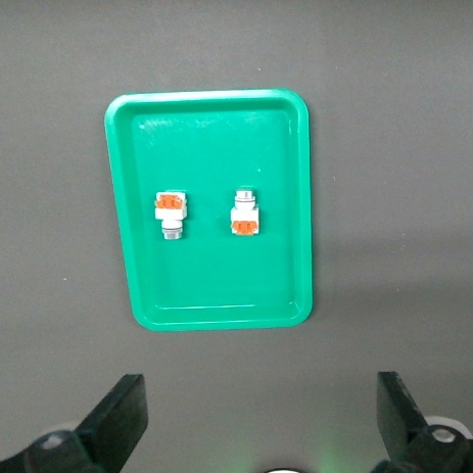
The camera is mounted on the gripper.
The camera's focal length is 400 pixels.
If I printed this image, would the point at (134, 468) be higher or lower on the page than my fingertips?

lower

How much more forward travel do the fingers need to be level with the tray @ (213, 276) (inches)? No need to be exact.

17 inches

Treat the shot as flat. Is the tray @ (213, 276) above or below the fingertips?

above

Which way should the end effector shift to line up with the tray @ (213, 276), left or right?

left

